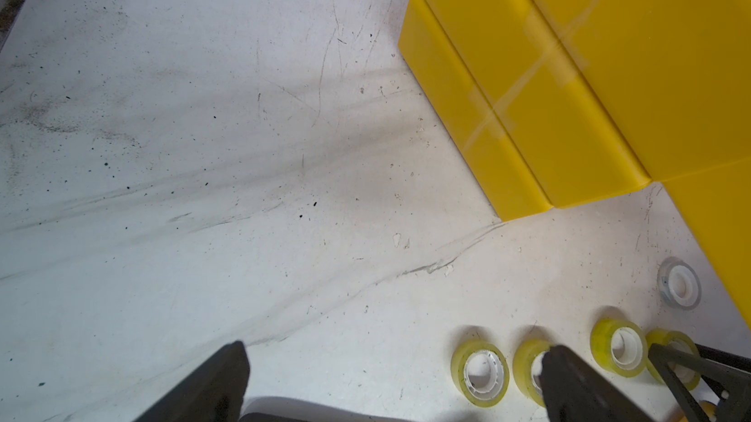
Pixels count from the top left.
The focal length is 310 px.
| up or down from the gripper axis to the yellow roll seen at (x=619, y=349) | Down. |
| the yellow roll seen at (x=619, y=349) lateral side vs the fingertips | Right. |
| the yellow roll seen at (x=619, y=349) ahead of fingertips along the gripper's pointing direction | 139 millimeters. |
